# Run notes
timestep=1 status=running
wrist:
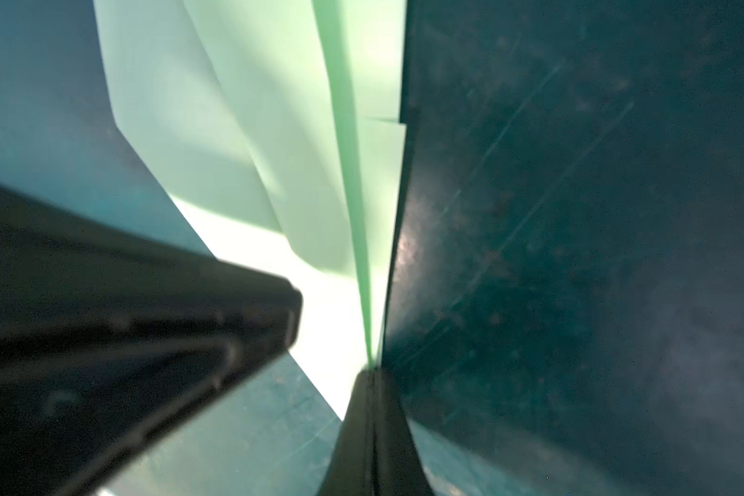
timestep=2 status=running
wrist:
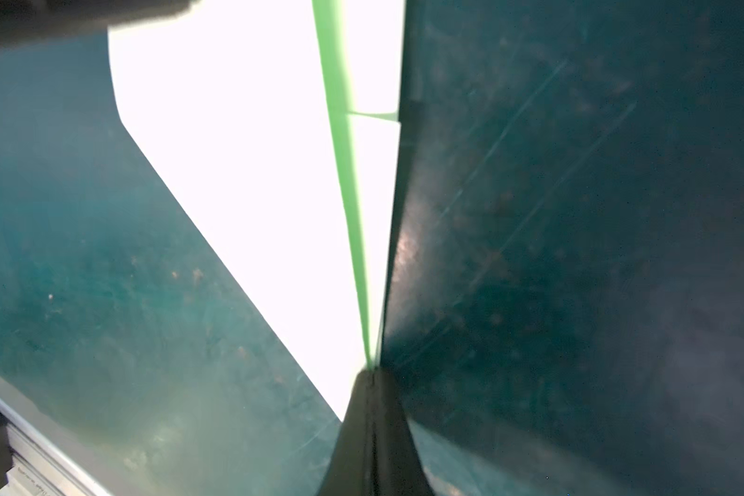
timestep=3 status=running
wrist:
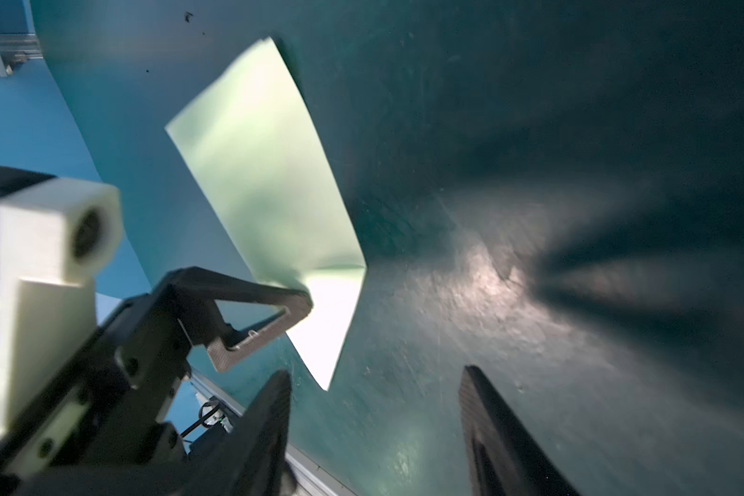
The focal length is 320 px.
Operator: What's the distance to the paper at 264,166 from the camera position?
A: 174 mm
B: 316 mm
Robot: A
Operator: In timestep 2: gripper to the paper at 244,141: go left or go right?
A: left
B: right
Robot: A
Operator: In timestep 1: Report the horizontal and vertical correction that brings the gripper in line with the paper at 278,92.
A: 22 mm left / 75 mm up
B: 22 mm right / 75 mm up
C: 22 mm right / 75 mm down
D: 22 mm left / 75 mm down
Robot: A
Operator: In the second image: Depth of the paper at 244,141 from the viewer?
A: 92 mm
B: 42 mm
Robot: A
